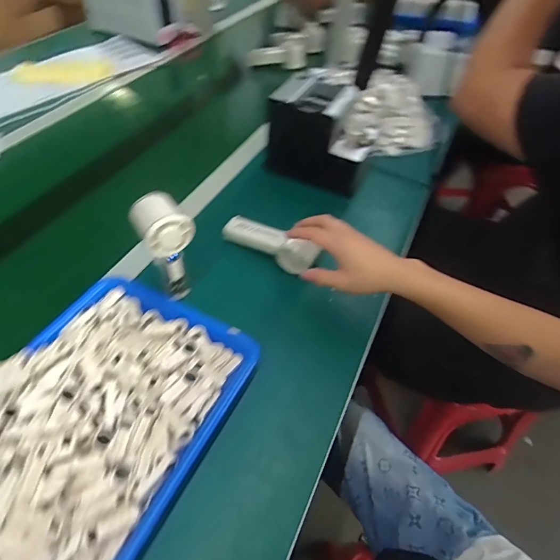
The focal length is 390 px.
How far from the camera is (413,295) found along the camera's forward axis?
0.46 m

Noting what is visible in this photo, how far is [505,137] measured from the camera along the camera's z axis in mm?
511

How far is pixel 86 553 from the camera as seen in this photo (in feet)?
1.15

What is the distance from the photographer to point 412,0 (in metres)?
1.33

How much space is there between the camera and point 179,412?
0.44 metres

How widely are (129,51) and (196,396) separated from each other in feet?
3.43

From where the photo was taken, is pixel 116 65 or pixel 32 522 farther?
pixel 116 65

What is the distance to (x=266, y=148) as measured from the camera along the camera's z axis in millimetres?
724

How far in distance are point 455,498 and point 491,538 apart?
6.1 centimetres

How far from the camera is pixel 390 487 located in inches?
23.48

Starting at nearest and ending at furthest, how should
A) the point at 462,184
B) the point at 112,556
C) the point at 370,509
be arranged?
the point at 112,556 < the point at 370,509 < the point at 462,184

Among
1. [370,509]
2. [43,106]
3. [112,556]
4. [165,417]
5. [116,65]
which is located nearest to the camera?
[112,556]

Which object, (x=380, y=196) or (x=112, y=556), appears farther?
(x=380, y=196)

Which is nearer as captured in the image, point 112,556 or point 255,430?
point 112,556

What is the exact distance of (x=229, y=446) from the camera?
0.46 m

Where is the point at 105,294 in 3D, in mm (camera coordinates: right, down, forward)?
(-236, 19, 529)

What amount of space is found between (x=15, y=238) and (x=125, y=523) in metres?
0.51

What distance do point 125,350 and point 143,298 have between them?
100 millimetres

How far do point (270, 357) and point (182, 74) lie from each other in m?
1.15

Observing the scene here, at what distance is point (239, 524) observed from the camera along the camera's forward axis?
1.283 ft

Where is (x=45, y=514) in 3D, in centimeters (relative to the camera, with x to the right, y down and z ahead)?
(-21.7, 21.7, 36.2)

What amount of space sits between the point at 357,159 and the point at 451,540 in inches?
22.96

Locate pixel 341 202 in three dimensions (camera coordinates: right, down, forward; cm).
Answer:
(11.4, -14.4, 72.5)
